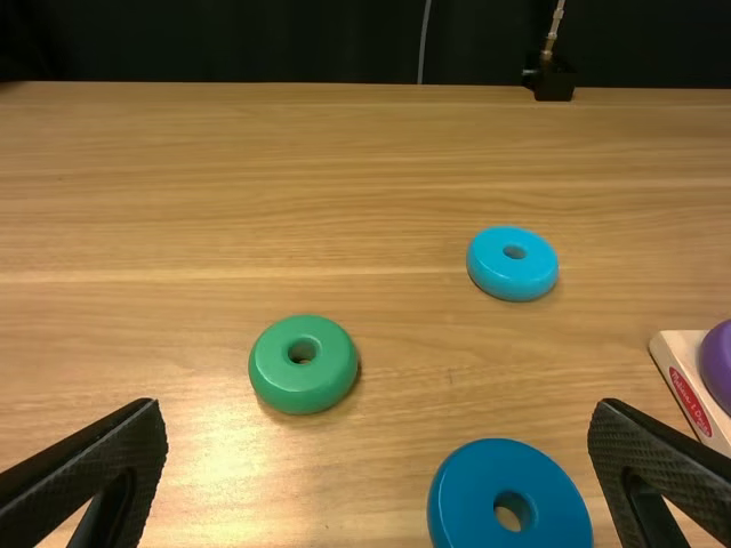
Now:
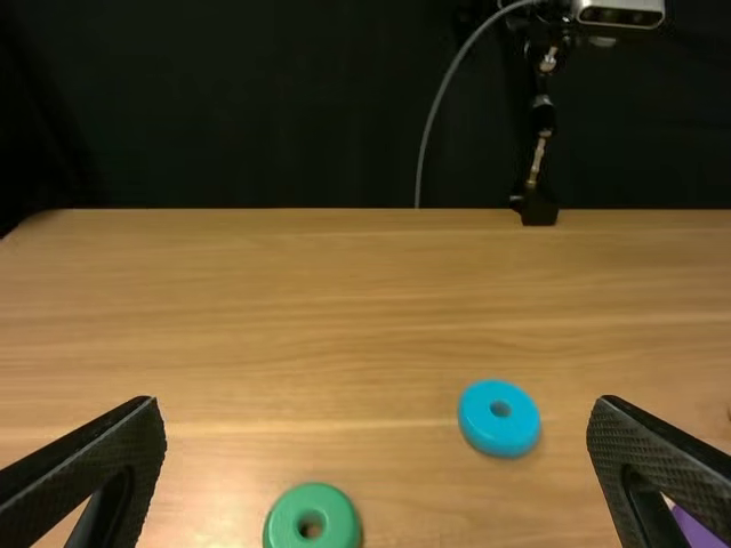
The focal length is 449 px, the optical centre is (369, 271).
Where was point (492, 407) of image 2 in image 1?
[506, 250]
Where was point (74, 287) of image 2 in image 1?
[40, 150]
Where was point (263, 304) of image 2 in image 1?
[250, 165]
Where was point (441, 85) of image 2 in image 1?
out of view
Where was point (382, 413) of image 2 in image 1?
[381, 261]
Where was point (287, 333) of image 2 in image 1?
[276, 191]
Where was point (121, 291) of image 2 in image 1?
[93, 154]
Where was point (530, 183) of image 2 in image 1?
[546, 53]
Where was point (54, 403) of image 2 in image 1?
[17, 251]
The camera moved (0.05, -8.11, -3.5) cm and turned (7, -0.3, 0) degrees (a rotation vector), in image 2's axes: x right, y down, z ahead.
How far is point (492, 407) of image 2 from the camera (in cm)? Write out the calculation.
In image 1: (506, 250)
Lens distortion: small
Corrected for the turn = (506, 250) rotated by (-7, 0.3, 0) degrees = (509, 305)
Disparity in y = 305 - 407 = -102 px
Pixels from centre = 305 - 271 = 34 px
Depth = (focal length * move down - pixels from centre * move ahead) / disparity = (449 * (-8.11) - 34 * (-3.5)) / (-102) = (-3641.39 - (-119)) / (-102) = -3522.39 / (-102) = 34.5 cm
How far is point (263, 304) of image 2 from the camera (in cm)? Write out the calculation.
In image 1: (250, 165)
Lens distortion: small
Corrected for the turn = (250, 165) rotated by (-7, 0.3, 0) degrees = (255, 222)
Disparity in y = 222 - 304 = -82 px
Pixels from centre = 222 - 271 = -49 px
Depth = (focal length * move down - pixels from centre * move ahead) / disparity = (449 * (-8.11) - (-49) * (-3.5)) / (-82) = (-3641.39 - 171.5) / (-82) = -3812.89 / (-82) = 46.5 cm
